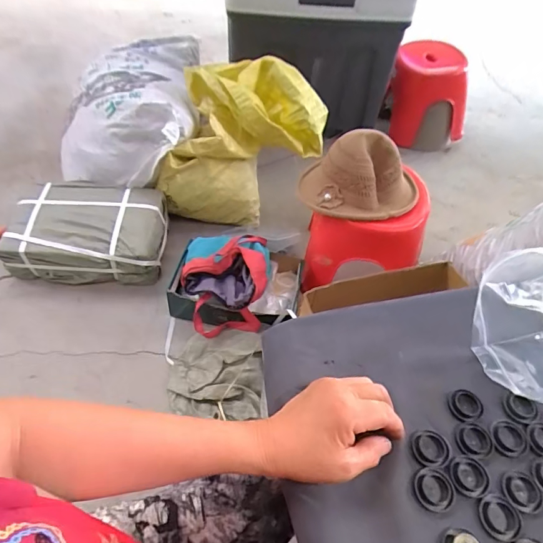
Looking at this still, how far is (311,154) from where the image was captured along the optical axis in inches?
50.39

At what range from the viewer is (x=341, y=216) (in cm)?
95.3

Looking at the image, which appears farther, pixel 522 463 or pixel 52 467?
pixel 522 463

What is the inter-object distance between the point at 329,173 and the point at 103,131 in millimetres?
601

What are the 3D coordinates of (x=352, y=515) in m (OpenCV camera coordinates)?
(0.067, 0.202, 0.343)

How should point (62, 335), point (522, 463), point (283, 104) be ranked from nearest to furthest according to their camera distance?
point (522, 463)
point (62, 335)
point (283, 104)

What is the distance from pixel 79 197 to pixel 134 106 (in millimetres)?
279

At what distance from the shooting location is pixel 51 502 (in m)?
0.296

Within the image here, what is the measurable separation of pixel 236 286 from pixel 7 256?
0.570 metres

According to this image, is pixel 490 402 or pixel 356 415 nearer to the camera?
pixel 356 415

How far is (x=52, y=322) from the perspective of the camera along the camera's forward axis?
1.020 m

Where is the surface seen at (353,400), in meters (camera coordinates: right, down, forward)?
(0.068, 0.108, 0.347)

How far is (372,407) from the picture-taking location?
0.352 meters

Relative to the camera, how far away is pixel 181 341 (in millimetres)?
980

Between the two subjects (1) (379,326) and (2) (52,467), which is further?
(1) (379,326)

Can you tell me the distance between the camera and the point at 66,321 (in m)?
1.024

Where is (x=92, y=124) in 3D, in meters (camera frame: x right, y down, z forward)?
(-0.473, -0.387, 1.096)

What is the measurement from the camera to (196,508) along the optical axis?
1.362 ft

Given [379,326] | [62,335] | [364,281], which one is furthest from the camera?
[62,335]

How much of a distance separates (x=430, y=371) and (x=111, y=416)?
31.8 cm

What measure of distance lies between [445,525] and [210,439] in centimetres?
20.9

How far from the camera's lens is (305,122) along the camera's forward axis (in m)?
1.194

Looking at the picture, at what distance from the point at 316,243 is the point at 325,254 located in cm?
3.5
